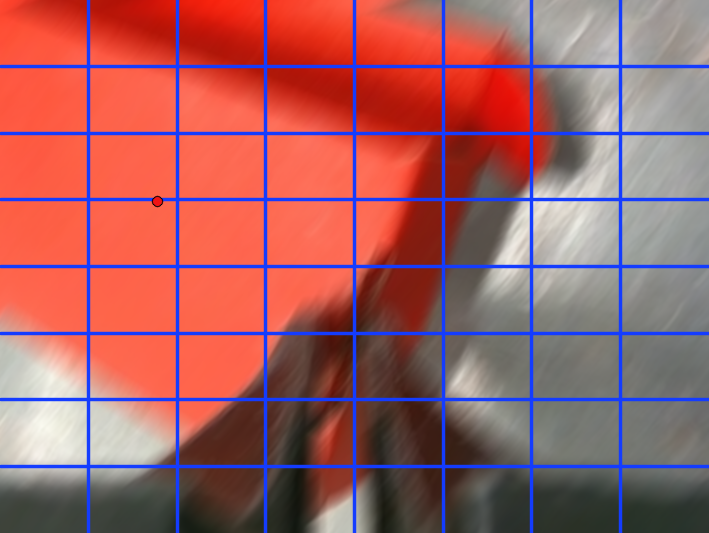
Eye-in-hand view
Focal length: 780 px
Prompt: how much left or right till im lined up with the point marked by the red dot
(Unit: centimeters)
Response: left 3.9

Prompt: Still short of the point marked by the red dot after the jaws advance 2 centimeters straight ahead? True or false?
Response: True

